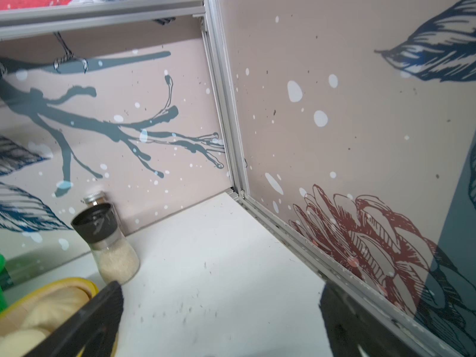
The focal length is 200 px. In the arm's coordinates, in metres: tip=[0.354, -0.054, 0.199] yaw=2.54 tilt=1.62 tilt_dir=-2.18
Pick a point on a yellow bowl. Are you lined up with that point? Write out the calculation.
Yellow bowl: pixel (5, 324)
Where the gripper would land if it went straight down: below the picture
Error right in the picture ≈ -0.323 m
Error up in the picture ≈ 0.105 m
Picture right, in the arm's axes = (cos(yaw), sin(yaw)) = (cos(2.54), sin(2.54)) = (-0.824, 0.566)
Picture up, in the arm's axes = (-sin(yaw), cos(yaw)) = (-0.566, -0.824)
Move = error right · picture right + error up · picture up = -0.323 · (-0.824, 0.566) + 0.105 · (-0.566, -0.824) = (0.207, -0.269) m
Goal = tip + move = (0.354, -0.054) + (0.207, -0.269) = (0.561, -0.323) m
Length of the move = √(0.207² + (-0.269)²) = 0.339 m
Lined up (within 0.02 m)? 0.339 ≥ 0.02, so no
